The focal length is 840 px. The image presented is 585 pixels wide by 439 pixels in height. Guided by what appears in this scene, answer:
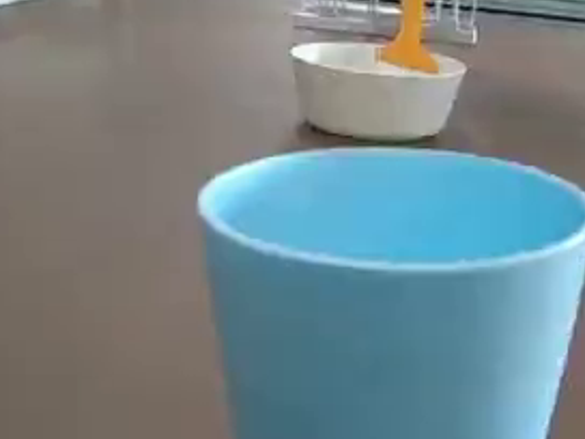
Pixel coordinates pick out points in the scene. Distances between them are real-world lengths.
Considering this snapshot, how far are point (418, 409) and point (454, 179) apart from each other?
0.201 ft

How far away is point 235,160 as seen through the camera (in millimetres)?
476

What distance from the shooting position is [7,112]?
54.5 cm

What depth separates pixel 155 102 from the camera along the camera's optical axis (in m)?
0.60

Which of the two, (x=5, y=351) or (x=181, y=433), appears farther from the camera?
(x=5, y=351)

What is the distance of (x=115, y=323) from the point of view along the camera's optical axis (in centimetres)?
28.9

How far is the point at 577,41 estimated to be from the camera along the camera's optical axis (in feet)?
3.62

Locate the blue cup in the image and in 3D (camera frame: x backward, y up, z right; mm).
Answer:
[394, 386], at (-134, -27, 17)

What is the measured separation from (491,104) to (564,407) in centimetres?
45.0

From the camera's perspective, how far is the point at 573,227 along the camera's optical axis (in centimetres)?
15.4

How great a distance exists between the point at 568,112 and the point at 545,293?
1.849ft

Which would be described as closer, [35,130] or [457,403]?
[457,403]

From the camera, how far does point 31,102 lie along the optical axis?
22.84 inches

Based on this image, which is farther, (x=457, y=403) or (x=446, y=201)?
(x=446, y=201)

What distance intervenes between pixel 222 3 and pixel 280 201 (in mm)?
1051

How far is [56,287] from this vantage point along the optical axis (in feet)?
1.03

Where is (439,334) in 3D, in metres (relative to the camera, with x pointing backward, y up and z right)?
(-0.130, -0.018, 0.023)

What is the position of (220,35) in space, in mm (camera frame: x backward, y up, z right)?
(-903, 194, -73)
